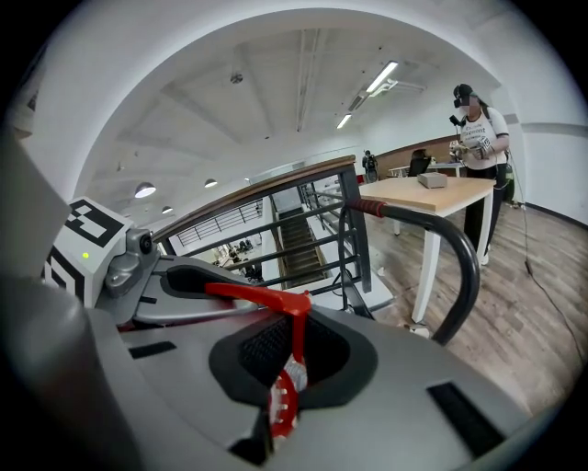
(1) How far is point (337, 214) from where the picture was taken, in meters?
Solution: 1.191 m
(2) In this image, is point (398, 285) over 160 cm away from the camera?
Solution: No
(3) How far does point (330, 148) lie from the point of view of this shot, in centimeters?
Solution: 561.8 cm
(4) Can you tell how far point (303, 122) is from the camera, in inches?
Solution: 174.8 in
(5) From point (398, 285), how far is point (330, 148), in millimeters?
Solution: 6509 mm
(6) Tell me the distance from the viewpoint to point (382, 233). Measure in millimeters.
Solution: 1879 mm
